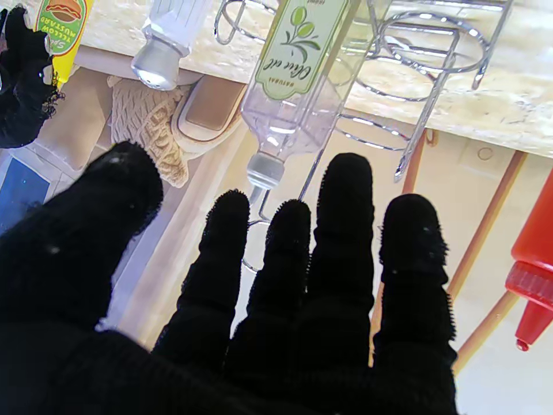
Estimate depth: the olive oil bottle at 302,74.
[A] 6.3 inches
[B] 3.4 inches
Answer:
A
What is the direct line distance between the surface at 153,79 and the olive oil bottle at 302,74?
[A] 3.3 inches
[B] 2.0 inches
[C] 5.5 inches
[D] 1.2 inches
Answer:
C
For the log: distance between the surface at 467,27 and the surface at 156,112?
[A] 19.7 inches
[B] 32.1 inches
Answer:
A
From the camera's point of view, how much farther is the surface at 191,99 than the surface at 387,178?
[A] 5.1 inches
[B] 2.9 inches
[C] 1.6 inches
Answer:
A
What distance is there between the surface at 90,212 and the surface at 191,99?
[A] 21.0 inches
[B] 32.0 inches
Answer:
A
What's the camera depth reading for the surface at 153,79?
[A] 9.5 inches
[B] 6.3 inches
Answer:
A
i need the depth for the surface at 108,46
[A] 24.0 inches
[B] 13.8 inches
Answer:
A
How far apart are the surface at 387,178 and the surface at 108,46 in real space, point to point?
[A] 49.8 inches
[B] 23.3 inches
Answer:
B
